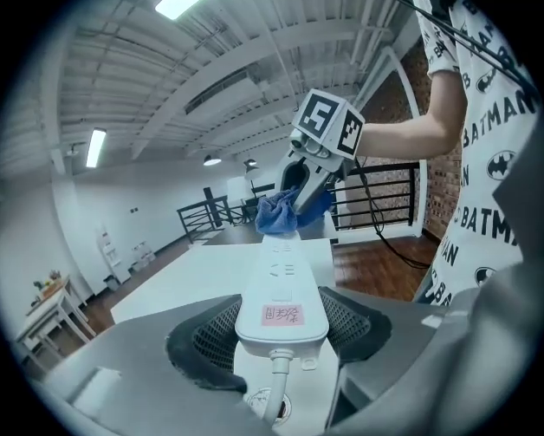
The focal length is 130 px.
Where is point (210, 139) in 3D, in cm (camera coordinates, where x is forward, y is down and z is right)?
(343.1, -240.3, -186.0)

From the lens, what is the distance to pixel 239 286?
0.35 metres

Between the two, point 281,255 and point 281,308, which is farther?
point 281,255

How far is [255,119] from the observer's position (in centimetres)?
288.1

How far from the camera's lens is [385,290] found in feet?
2.62

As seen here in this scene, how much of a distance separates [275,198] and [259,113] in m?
3.70

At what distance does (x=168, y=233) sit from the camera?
10.877ft

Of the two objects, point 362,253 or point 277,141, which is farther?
point 277,141

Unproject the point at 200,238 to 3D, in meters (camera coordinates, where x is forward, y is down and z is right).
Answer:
(2.869, 0.491, -1.702)

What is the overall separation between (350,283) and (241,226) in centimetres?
110.1

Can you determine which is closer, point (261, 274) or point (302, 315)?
point (302, 315)

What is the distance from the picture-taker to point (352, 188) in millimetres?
1450

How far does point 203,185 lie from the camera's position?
4532mm

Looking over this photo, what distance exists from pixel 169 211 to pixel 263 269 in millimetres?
4531

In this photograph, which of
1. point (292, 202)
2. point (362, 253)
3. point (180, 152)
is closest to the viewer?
point (292, 202)

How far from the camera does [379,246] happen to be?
133.9 centimetres

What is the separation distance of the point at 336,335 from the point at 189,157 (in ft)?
18.05

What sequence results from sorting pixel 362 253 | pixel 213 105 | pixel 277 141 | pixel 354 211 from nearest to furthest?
1. pixel 362 253
2. pixel 354 211
3. pixel 213 105
4. pixel 277 141

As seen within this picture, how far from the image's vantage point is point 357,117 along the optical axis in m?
0.13

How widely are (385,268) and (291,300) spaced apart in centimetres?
151.6

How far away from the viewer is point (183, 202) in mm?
3831

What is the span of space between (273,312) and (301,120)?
0.747 ft

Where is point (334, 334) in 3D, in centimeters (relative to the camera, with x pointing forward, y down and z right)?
(6.8, 8.2, 4.4)
